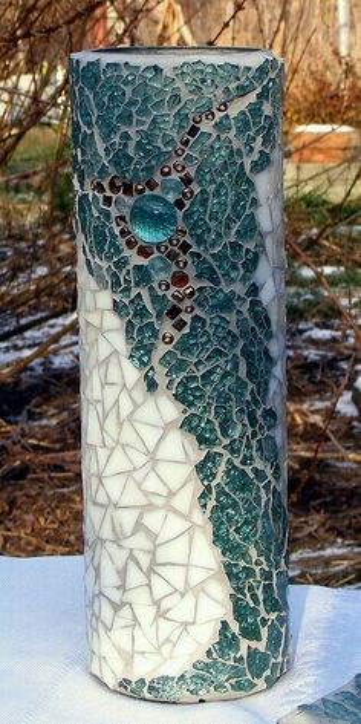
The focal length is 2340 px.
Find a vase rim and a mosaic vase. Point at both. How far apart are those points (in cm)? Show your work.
Vase rim: pixel (176, 51), depth ≈ 96.6 cm
Mosaic vase: pixel (181, 369), depth ≈ 96.4 cm
Difference across the image ≈ 13.1 cm
Depth difference = 96.6 − 96.4 = 0.2 cm
Distance = √(difference across the image² + depth difference²) = √(13.1² + 0.2²) = 13.1 cm
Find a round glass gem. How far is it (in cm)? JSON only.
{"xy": [153, 218], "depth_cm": 94.9}
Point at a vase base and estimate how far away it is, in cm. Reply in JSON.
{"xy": [191, 697], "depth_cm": 98.3}
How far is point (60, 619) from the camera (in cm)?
107.6
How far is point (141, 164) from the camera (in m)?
0.947
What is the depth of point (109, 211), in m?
0.959
